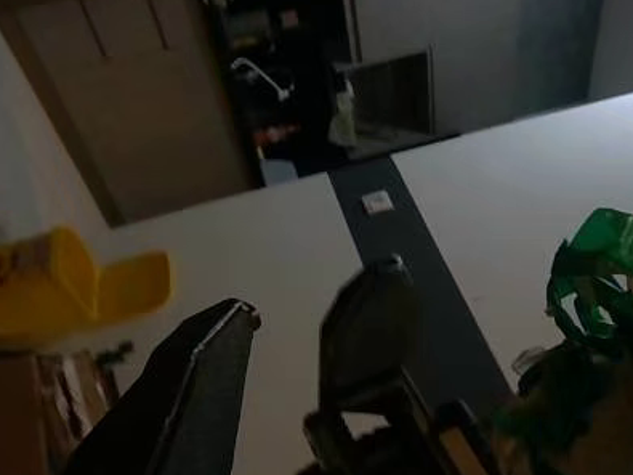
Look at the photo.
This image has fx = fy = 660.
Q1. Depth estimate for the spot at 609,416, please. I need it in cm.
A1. 9.2 centimeters.

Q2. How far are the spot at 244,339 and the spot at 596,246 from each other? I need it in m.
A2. 0.059 meters.

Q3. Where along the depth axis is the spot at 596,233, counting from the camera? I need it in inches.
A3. 4.0 inches.

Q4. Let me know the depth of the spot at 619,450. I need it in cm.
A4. 9.1 centimeters.

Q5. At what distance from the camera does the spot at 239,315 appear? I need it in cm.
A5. 10.8 centimeters.

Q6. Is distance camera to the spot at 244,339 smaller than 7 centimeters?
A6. No.

